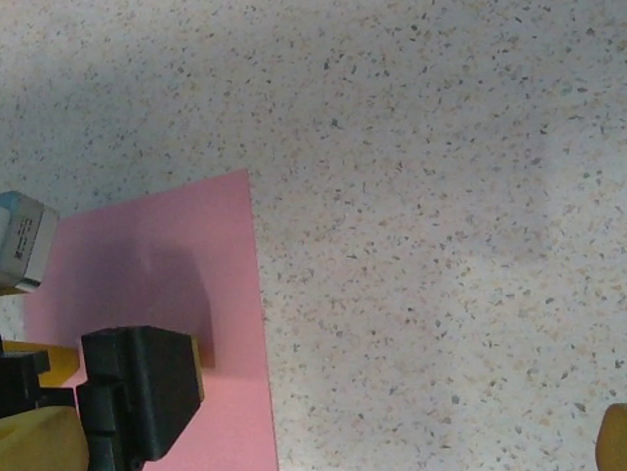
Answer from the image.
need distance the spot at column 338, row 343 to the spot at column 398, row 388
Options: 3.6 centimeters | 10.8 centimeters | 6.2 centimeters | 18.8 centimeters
3.6 centimeters
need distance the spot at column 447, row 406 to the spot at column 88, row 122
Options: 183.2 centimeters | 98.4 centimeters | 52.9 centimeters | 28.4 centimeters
28.4 centimeters
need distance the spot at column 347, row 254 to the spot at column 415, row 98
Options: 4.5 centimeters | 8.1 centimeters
8.1 centimeters
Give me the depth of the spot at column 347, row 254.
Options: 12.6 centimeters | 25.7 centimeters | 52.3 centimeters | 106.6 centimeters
25.7 centimeters
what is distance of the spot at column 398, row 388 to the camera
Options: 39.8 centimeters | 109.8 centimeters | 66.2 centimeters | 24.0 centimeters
24.0 centimeters
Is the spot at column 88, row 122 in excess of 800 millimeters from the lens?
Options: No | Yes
No
